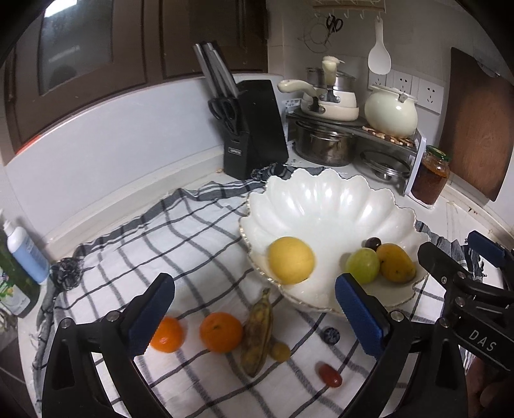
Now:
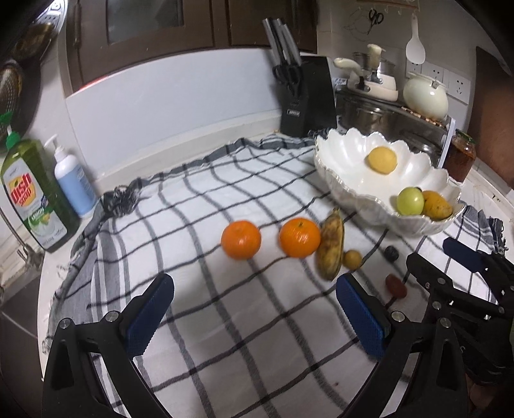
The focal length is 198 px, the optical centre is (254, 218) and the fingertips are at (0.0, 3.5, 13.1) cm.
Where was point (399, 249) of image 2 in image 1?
[340, 331]
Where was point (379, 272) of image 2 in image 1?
[313, 359]
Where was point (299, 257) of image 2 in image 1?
[222, 351]
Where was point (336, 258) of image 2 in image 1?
[256, 359]
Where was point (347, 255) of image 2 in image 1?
[274, 349]
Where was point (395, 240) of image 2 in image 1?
[337, 321]
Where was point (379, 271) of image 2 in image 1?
[313, 359]
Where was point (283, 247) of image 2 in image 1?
[205, 342]
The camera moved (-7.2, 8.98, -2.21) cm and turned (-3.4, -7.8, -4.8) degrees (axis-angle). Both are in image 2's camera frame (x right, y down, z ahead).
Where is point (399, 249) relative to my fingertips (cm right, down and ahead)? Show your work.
Same point in image 1: (340, 331)
Lens distortion: too large to triangulate
Estimated depth ≈ 21.5 cm
Right of the camera ≈ 19.7 cm
Down from the camera ≈ 4.3 cm
Offset = (right, down, depth) - fingertips = (19.7, 4.3, 21.5) - (0.0, 3.5, 13.1) = (19.7, 0.8, 8.4) cm
If I closed now, would that point be between the fingertips? no
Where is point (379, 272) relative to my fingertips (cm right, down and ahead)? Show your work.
Same point in image 1: (313, 359)
Lens distortion: too large to triangulate
Estimated depth ≈ 19.6 cm
Right of the camera ≈ 14.9 cm
Down from the camera ≈ 6.4 cm
Offset = (right, down, depth) - fingertips = (14.9, 6.4, 19.6) - (0.0, 3.5, 13.1) = (14.9, 2.9, 6.5) cm
If I closed now, would that point be between the fingertips? no
